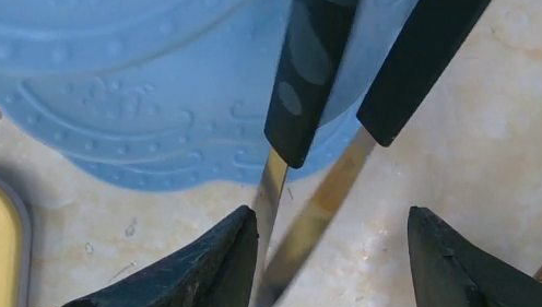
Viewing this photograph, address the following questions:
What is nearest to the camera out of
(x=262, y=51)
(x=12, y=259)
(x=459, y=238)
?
(x=459, y=238)

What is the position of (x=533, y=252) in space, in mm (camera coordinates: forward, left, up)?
(280, -168, -64)

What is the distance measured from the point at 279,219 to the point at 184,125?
12.8 cm

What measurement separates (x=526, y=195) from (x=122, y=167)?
0.236 meters

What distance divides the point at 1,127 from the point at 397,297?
0.243m

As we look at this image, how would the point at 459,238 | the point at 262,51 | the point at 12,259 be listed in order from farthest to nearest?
the point at 12,259 > the point at 262,51 > the point at 459,238

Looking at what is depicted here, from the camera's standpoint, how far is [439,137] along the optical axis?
10.82 inches

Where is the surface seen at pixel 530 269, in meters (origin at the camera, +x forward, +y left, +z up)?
(0.281, -0.166, -0.075)

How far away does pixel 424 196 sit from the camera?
0.911 feet

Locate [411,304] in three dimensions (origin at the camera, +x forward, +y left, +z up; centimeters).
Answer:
(28.3, -8.7, -9.3)

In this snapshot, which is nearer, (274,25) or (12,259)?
(274,25)

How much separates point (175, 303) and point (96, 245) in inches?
8.61

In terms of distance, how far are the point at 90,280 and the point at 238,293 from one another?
0.189 meters

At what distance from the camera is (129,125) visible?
0.543 feet

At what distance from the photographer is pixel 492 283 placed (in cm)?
8.0

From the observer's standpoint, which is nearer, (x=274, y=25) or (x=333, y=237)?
(x=274, y=25)

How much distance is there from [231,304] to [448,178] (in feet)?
0.658

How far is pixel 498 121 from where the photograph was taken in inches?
10.78

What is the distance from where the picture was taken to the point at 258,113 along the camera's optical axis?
0.165 metres

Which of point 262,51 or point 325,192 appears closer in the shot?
point 262,51

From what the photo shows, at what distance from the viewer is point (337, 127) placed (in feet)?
0.845

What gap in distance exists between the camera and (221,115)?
6.53 inches

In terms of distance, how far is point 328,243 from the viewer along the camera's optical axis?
0.281m
